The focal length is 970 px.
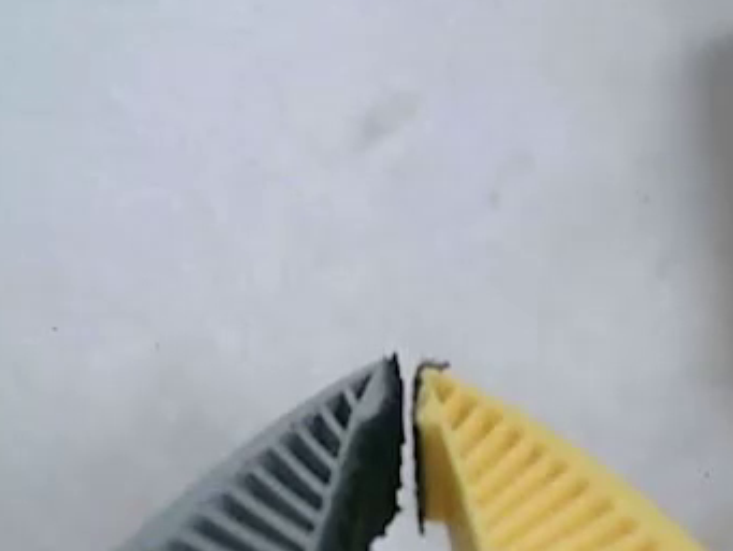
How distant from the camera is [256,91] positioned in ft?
1.142

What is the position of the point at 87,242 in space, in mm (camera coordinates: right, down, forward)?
(-87, -11, 316)

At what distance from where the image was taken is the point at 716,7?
35.0cm

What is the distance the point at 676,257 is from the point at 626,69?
0.082 meters

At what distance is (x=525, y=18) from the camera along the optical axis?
1.169 ft

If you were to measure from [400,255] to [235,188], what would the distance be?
6.2 cm

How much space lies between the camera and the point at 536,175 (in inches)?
12.28

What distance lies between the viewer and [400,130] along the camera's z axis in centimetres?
33.0

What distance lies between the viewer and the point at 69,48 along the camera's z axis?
373 mm

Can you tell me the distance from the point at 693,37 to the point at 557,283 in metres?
0.121

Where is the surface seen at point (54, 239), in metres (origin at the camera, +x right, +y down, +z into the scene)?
(-0.097, -0.012, 0.318)

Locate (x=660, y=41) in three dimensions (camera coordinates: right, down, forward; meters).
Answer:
(0.108, -0.085, 0.342)

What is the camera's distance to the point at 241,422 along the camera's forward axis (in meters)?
0.276

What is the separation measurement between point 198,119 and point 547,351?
0.489ft

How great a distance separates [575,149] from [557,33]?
5.8 centimetres

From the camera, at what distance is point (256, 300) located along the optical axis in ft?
0.972

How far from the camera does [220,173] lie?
1.072 feet

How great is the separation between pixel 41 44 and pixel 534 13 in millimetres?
186
